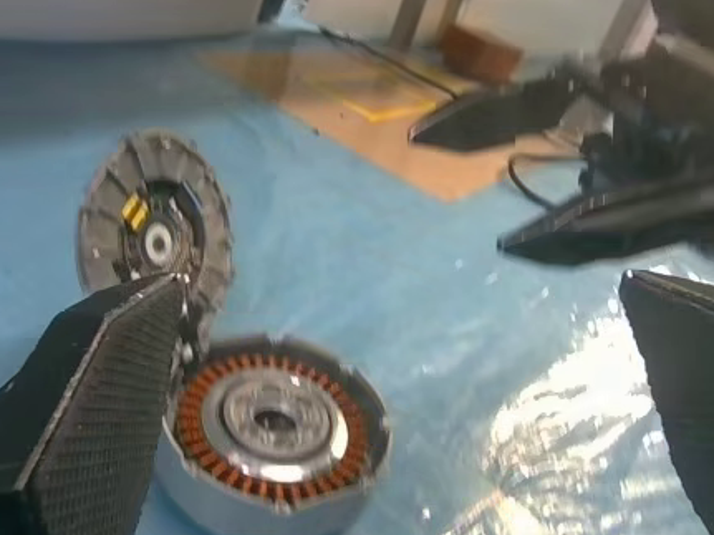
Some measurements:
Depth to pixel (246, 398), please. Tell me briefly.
Along the camera's viewing axis, pixel (246, 398) is 26.6 cm out.
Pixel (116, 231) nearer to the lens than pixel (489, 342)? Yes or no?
Yes
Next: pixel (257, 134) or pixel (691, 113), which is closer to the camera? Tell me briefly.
From the camera's viewpoint, the closer of pixel (257, 134) and pixel (691, 113) is pixel (691, 113).
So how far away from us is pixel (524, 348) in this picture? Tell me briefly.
Pixel (524, 348) sits 40.4 cm from the camera.
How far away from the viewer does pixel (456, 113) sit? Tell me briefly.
The camera sees pixel (456, 113) at a depth of 25.7 cm.
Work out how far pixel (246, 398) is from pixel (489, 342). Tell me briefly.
The segment joining pixel (246, 398) and pixel (489, 342) has a length of 18.4 cm.
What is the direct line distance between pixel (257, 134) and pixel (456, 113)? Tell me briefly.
The Euclidean distance from pixel (257, 134) to pixel (456, 113) measures 35.3 cm.
